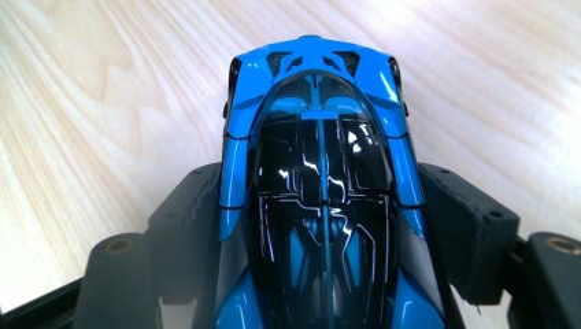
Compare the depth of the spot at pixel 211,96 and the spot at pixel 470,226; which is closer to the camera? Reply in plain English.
The spot at pixel 470,226 is closer to the camera.
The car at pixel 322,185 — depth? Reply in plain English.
7.0 centimeters.
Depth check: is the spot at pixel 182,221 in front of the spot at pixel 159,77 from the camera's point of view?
Yes
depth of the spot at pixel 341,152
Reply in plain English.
7.4 centimeters.
